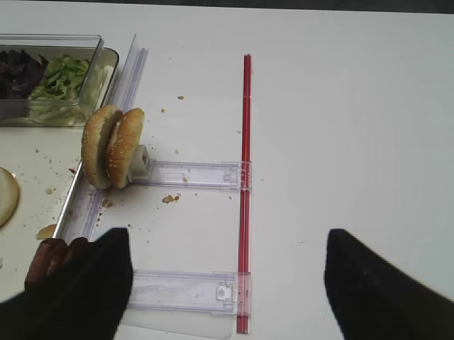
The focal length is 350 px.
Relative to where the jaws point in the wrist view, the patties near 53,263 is 108 mm down.
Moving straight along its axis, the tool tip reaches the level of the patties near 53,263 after 134 mm.
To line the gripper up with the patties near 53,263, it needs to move 141 mm left.
